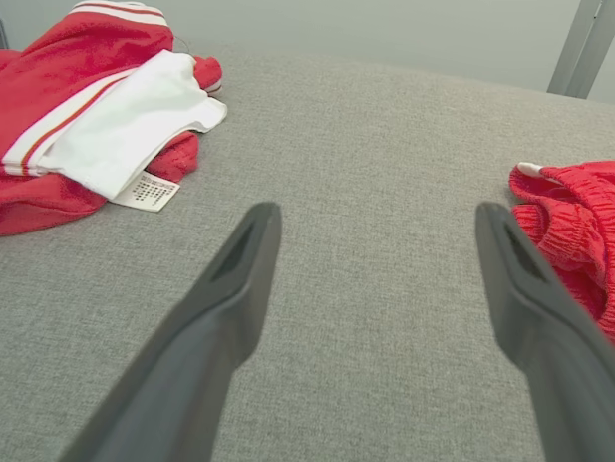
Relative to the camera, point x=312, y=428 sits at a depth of 21 centimetres.
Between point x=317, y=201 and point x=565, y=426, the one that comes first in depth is point x=565, y=426.
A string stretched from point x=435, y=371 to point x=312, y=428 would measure 6 centimetres.
